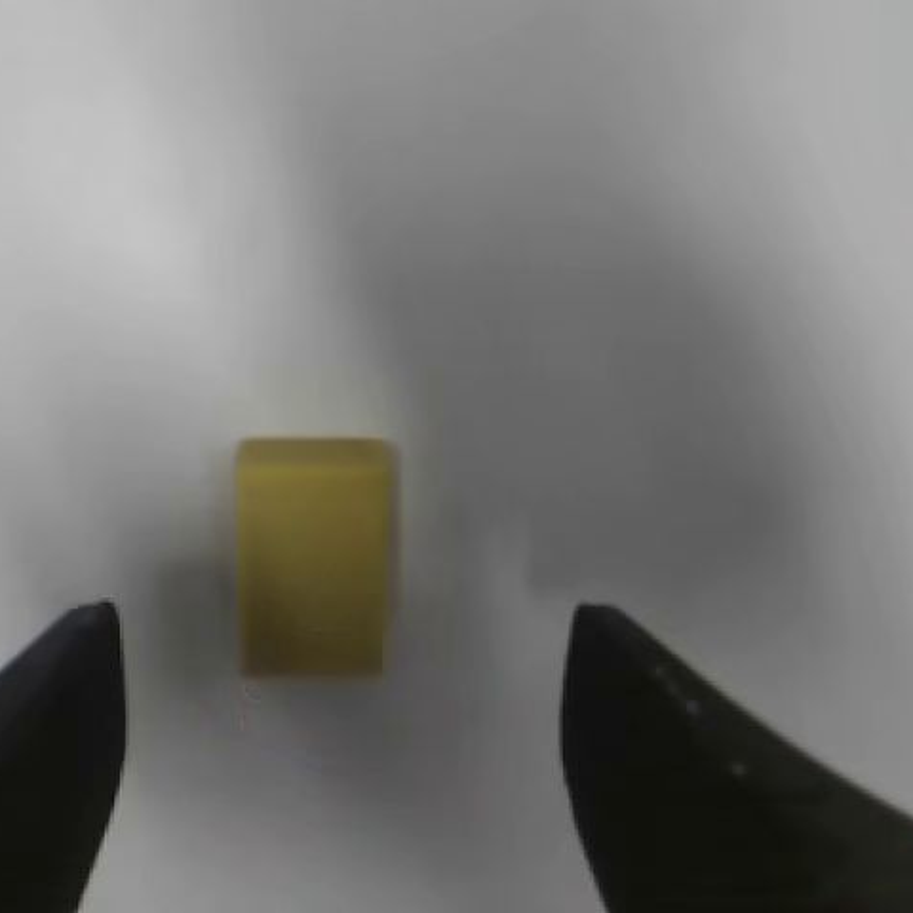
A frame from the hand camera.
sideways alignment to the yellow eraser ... Left: 0.3 centimeters
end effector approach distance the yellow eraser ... 1.5 centimeters
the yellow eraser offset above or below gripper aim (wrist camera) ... Up: 1.3 centimeters
